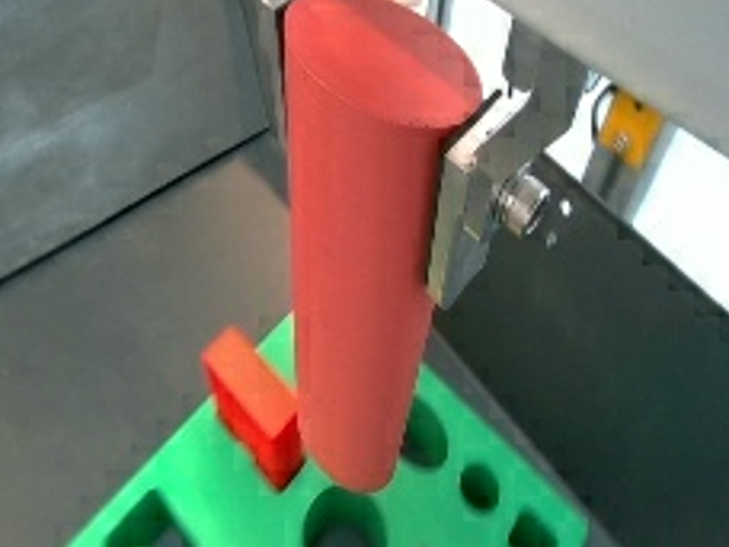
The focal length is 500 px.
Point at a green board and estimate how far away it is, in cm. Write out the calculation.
Pixel: (452, 510)
Edges: (78, 534), (583, 534)
Apparent size = 583 − 78 = 505 px
Physical size ≈ 31.0 cm
Depth = focal length × physical size ÷ apparent size = 500 × 31.0 ÷ 505 = 30.7 cm
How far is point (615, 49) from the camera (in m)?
0.069
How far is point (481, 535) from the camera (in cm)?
30.8
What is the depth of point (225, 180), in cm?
52.1
